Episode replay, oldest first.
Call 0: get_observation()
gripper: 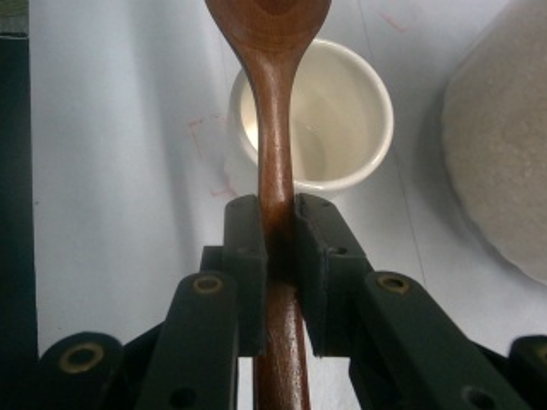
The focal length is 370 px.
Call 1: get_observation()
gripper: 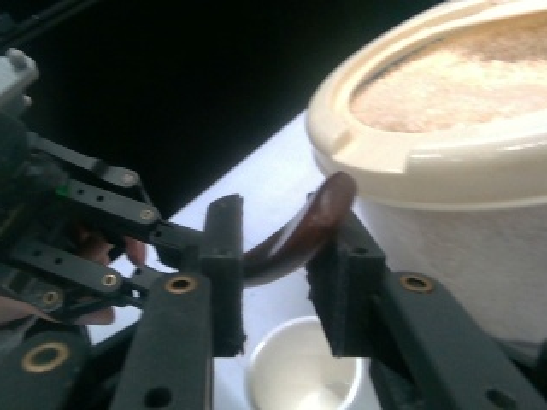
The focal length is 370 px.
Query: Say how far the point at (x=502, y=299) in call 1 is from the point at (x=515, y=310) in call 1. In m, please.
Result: About 0.009 m.
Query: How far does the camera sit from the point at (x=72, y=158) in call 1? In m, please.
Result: About 0.169 m.
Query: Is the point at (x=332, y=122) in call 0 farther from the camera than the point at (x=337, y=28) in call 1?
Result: No.
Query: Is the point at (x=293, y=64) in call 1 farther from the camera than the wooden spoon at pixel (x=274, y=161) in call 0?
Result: Yes.
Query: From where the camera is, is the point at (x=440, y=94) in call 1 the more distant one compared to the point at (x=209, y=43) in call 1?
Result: No.
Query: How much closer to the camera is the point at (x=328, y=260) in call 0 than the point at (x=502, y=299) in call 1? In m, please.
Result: 0.113 m.
